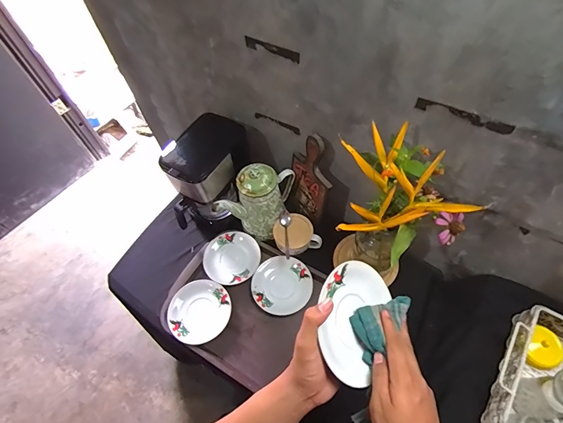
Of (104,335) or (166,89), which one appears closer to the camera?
(166,89)

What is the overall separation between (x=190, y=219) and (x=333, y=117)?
480mm

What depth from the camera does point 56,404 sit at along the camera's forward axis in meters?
1.15

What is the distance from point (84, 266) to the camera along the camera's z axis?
4.770 ft

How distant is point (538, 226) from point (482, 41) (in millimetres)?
361

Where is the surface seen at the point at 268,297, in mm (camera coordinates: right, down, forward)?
(-32, 203, 764)

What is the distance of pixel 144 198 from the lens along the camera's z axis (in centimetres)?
201.7

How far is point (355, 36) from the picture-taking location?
1.610 feet

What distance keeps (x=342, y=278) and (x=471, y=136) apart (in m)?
0.33

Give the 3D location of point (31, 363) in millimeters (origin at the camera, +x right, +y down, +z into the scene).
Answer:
(-943, 572, 1216)

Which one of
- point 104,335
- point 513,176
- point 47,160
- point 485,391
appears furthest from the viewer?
point 47,160

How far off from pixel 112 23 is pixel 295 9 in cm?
42.4

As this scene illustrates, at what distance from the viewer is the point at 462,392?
63.3 centimetres

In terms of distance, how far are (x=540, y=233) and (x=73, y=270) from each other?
5.410ft

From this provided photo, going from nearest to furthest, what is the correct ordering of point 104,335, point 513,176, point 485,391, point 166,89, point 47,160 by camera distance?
point 513,176 < point 485,391 < point 166,89 < point 104,335 < point 47,160

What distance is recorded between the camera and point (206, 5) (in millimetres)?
572

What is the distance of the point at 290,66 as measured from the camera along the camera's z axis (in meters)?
0.59

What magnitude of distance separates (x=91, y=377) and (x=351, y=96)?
1331 millimetres

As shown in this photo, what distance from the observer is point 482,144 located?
1.718 ft

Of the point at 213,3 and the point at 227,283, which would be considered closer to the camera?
the point at 213,3

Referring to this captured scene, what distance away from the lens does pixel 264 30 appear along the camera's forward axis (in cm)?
55.6

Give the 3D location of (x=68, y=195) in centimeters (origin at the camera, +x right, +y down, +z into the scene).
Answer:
(-105.0, -8.1, 159.2)

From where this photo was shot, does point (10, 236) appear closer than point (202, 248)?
No
